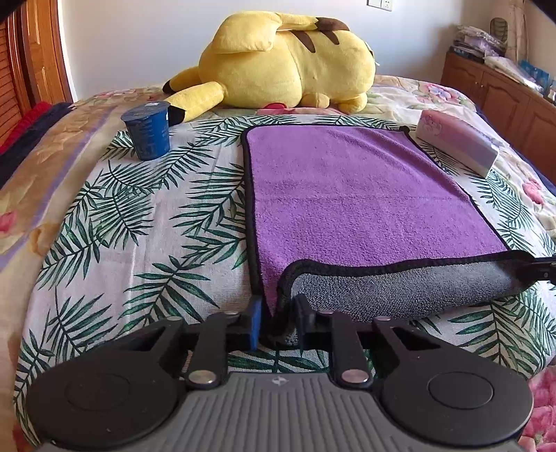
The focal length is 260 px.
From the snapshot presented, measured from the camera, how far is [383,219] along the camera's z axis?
0.23 m

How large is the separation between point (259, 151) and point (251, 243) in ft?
0.50

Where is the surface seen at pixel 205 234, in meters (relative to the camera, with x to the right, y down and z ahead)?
(-0.063, -0.005, 0.211)

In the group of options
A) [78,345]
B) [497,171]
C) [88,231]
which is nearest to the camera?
[78,345]

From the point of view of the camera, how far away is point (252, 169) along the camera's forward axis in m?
0.28

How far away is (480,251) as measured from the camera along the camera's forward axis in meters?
0.21

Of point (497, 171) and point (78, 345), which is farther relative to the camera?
point (497, 171)

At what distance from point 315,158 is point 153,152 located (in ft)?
0.68

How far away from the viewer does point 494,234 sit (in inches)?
8.96

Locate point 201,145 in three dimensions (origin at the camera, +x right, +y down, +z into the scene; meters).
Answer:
(-0.105, -0.127, 0.318)

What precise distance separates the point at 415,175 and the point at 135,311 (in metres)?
0.33

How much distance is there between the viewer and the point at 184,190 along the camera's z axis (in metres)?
0.26

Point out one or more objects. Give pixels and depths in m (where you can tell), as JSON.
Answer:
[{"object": "blue cup", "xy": [149, 130], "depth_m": 0.269}, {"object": "purple towel", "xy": [351, 195], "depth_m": 0.252}, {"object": "tissue pack", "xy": [462, 143], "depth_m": 0.329}, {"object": "yellow plush toy", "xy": [288, 59], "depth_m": 0.416}, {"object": "wooden cabinet", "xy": [504, 94]}, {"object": "grey band", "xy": [400, 285]}]

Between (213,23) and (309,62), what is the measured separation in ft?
3.54

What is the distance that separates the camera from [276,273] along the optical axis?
18.2 cm

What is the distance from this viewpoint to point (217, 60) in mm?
384

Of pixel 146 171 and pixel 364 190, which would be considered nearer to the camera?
pixel 364 190

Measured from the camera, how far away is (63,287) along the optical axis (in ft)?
0.54
